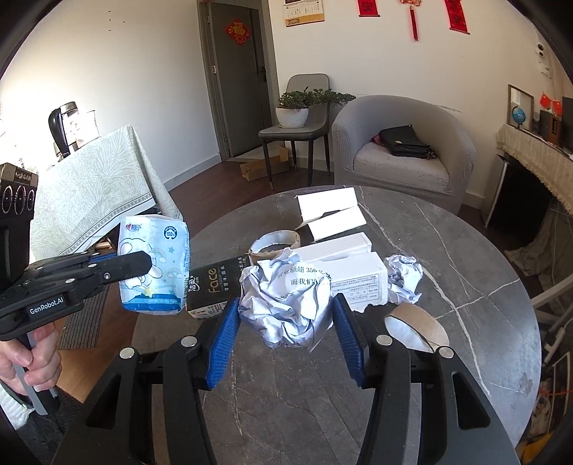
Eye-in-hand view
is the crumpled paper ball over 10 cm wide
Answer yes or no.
no

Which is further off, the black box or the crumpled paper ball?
the black box

